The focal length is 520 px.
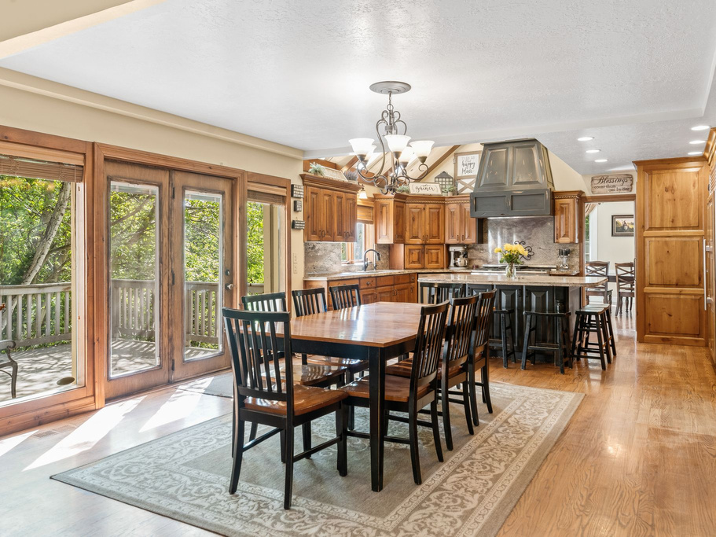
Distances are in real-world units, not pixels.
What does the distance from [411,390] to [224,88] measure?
2540mm

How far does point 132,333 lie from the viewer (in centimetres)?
444

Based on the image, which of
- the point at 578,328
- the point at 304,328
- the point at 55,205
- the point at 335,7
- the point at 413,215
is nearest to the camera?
the point at 335,7

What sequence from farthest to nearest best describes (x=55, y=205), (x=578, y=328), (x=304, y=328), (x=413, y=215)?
(x=413, y=215), (x=578, y=328), (x=55, y=205), (x=304, y=328)

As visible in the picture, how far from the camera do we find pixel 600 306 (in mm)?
5803

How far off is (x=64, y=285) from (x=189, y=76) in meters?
1.81

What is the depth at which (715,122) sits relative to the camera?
14.6 ft

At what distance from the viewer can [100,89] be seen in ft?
12.5

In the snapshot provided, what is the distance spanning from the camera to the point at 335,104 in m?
4.15

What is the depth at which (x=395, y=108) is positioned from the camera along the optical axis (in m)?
4.24

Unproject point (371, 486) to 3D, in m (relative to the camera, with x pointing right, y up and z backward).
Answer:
(0.07, -1.11, -2.65)

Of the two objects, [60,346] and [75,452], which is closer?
[75,452]

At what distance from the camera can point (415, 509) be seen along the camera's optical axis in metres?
2.42

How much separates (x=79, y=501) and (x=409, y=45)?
2.92 m

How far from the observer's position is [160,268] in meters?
4.64

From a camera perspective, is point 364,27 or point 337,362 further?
point 337,362

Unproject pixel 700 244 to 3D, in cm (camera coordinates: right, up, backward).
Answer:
(421, 30, -628)

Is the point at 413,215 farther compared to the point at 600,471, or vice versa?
the point at 413,215

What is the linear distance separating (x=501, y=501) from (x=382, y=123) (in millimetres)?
3369

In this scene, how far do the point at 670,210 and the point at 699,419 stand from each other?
3616 mm

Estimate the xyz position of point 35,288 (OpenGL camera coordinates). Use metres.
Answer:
(-2.29, -0.15, -3.76)

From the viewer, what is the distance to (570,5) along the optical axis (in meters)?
2.45

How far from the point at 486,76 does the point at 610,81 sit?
34.8 inches
